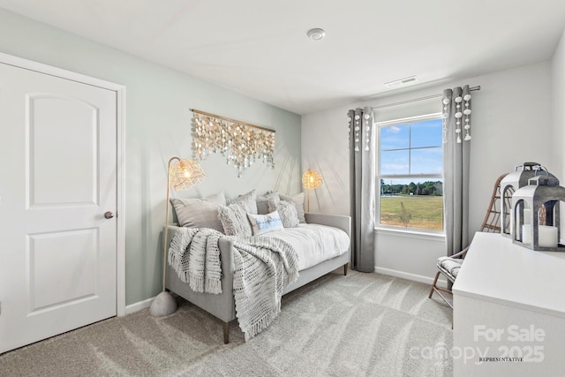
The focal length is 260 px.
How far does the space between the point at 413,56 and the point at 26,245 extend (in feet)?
11.8

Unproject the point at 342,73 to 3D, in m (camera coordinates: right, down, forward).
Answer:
(0.65, -1.26, 2.84)

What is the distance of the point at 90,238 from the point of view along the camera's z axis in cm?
220

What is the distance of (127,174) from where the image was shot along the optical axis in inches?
95.0

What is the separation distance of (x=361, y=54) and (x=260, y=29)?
0.98m

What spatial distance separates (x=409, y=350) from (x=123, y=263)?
8.08 ft

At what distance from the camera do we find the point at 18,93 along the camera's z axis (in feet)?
6.12

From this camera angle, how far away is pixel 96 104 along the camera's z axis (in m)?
2.22

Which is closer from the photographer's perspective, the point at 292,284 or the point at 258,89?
the point at 292,284

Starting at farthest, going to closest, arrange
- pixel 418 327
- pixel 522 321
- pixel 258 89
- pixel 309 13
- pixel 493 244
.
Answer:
pixel 258 89 → pixel 418 327 → pixel 309 13 → pixel 493 244 → pixel 522 321

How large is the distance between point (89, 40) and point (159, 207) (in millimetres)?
1561

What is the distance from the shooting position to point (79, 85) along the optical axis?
2127 millimetres

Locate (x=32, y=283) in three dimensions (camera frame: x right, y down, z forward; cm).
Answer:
(-187, 71, 193)

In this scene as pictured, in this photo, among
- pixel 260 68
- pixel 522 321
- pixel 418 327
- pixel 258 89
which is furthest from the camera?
pixel 258 89

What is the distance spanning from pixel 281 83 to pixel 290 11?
50.1 inches

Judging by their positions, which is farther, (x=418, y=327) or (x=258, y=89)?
(x=258, y=89)

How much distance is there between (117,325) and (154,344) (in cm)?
52

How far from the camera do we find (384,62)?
2.57 m

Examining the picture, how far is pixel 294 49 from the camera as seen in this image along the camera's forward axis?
91.1 inches

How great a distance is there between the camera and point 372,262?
3553 millimetres

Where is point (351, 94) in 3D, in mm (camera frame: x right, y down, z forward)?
(937, -1265, 3500)

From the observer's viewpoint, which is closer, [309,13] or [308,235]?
[309,13]

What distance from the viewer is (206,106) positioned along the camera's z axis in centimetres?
305
